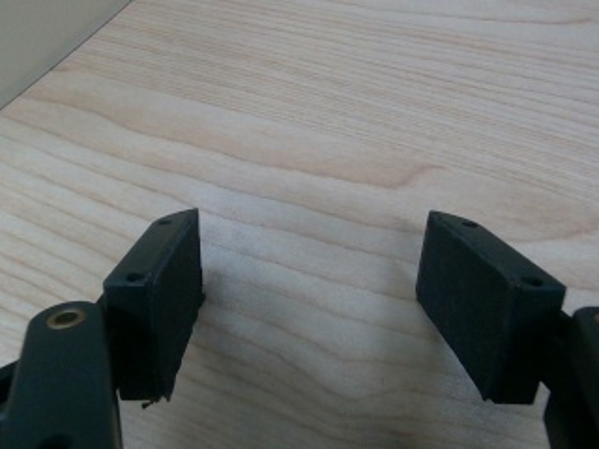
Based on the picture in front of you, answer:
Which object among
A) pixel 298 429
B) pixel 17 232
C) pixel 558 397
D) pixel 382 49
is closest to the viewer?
pixel 558 397

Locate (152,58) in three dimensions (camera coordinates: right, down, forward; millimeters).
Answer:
(-56, -63, 151)

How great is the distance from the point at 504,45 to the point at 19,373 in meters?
0.18

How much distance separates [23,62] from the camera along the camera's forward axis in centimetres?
14.2

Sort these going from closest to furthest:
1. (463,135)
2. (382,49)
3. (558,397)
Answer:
1. (558,397)
2. (463,135)
3. (382,49)

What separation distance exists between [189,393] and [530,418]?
0.08 metres

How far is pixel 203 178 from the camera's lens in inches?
4.92

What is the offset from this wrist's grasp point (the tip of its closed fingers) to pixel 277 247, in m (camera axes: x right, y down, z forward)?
(-0.007, 0.000, 0.002)

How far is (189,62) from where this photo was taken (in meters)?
0.15

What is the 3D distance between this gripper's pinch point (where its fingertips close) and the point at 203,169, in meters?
0.04

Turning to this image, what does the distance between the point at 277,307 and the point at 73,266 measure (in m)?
0.06

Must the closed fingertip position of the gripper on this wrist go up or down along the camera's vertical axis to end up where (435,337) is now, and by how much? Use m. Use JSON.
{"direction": "down", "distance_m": 0.022}

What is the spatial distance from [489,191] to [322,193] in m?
0.05

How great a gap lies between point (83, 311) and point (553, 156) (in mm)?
141

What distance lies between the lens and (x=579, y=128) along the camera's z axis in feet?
0.47

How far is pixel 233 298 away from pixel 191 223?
29mm

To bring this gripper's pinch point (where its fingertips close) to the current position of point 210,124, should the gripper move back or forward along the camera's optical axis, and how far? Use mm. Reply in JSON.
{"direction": "forward", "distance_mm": 23}

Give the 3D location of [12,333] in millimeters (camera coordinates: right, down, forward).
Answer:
(-73, 28, 98)

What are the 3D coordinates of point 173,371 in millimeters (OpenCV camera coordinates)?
(-23, 27, 73)

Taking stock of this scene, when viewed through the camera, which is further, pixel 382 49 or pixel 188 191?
pixel 382 49

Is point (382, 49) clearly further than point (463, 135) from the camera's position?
Yes

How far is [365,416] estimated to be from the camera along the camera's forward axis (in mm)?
94

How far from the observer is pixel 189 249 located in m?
0.08

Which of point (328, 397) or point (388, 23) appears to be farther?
point (388, 23)

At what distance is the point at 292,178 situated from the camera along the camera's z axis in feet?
0.41

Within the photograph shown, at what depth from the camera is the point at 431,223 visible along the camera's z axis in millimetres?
91

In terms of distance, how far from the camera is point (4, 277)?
4.14 inches
